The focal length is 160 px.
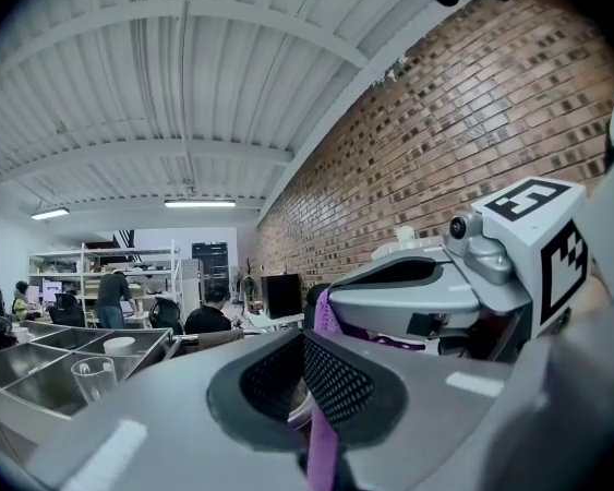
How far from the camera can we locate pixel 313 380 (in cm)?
8.7

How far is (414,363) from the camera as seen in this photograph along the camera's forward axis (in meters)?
0.06

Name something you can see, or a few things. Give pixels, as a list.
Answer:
- purple strip (324,456)

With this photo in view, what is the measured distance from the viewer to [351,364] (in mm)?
66

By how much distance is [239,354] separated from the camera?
0.07m

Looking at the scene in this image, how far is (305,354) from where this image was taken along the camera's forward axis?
3.78 inches

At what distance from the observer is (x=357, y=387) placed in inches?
2.38

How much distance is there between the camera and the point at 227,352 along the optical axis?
70mm

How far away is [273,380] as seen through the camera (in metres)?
0.07
